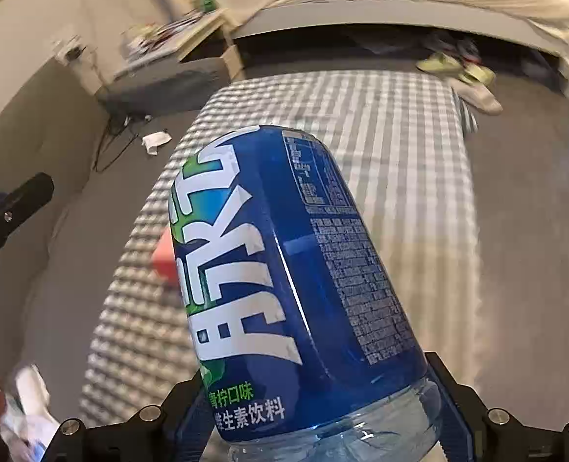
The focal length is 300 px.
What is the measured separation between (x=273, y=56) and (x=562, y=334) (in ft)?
6.344

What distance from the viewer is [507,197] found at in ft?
2.551

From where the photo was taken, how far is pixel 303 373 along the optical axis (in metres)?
0.069

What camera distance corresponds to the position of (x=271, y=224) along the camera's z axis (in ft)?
0.285

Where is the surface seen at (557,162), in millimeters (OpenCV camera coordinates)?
(1030, -322, 790)

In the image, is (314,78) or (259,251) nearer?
(259,251)

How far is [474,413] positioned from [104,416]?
0.354m

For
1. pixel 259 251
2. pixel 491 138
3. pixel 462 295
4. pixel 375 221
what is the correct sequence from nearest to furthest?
pixel 259 251 < pixel 462 295 < pixel 375 221 < pixel 491 138

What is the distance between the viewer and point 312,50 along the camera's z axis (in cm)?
157.1

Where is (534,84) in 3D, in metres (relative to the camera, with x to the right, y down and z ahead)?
(1.268, -0.864, 1.053)

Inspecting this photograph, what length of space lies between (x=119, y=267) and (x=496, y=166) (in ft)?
3.614

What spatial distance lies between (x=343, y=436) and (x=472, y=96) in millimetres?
1385

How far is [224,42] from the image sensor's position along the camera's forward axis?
1326mm

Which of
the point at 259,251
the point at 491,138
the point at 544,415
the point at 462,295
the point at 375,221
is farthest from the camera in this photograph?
the point at 491,138

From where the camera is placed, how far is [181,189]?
0.103m

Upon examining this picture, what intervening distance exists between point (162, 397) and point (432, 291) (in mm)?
270

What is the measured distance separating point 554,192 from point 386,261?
0.982 m

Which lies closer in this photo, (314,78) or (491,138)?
(314,78)

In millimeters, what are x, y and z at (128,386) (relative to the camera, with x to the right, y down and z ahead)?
(-173, 155, 259)

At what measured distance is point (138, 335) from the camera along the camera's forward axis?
28.6cm

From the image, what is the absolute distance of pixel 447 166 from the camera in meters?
0.294

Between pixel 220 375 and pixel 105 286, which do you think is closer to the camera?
pixel 220 375

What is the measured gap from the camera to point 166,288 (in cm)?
30.6
